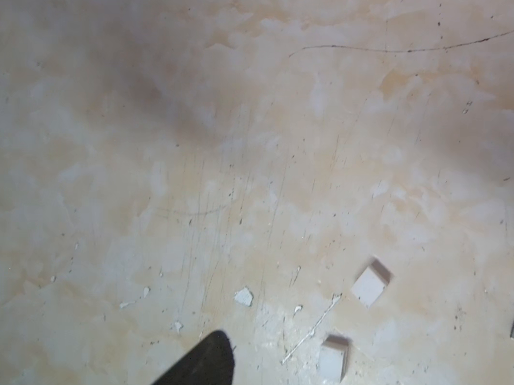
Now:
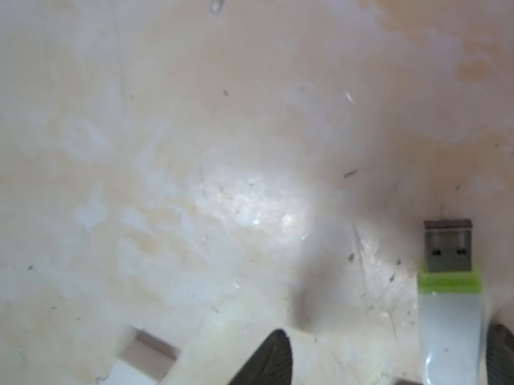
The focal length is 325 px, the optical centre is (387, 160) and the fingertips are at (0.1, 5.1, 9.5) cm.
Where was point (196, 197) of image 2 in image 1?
[433, 184]
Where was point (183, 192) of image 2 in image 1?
[427, 181]
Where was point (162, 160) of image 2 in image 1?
[423, 166]
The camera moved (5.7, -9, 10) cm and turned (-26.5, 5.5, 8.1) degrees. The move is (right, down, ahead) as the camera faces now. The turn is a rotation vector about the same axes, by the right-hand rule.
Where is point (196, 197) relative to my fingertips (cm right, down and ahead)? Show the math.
In image 1: (433, 184)
Lens distortion: small
Without the rotation = (433, 184) rotated by (26.5, -5.5, -8.1) degrees = (395, 23)
Parallax in x = 395 - 196 = 199 px
Pixels from centre = 395 - 387 = 8 px
Depth = (focal length * move right - pixels from centre * move ahead) / parallax = (325 * 5.7 - 8 * 10) / 199 = (1852.5 - 80) / 199 = 1772.5 / 199 = 8.9 cm
Right of the camera = (x - centre x) * depth / focal length = (196 - 387) * 8.9 / 325 = -5.2 cm
Down from the camera = (y - centre y) * depth / focal length = (197 - 160) * 8.9 / 325 = 1.0 cm
From the fingertips = (right, down, depth) - fingertips = (-5.2, 1.0, 8.9) - (0.1, 5.1, 9.5) = (-5.3, -4.1, -0.6) cm
Between the fingers? no
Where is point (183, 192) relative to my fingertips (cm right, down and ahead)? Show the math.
In image 1: (427, 181)
Lens distortion: small
Without the rotation = (427, 181) rotated by (26.5, -5.5, -8.1) degrees = (389, 20)
Parallax in x = 389 - 183 = 206 px
Pixels from centre = 389 - 387 = 2 px
Depth = (focal length * move right - pixels from centre * move ahead) / parallax = (325 * 5.7 - 2 * 10) / 206 = (1852.5 - 20) / 206 = 1832.5 / 206 = 8.9 cm
Right of the camera = (x - centre x) * depth / focal length = (183 - 387) * 8.9 / 325 = -5.6 cm
Down from the camera = (y - centre y) * depth / focal length = (192 - 160) * 8.9 / 325 = 0.9 cm
From the fingertips = (right, down, depth) - fingertips = (-5.6, 0.9, 8.9) - (0.1, 5.1, 9.5) = (-5.7, -4.2, -0.6) cm
Between the fingers? no
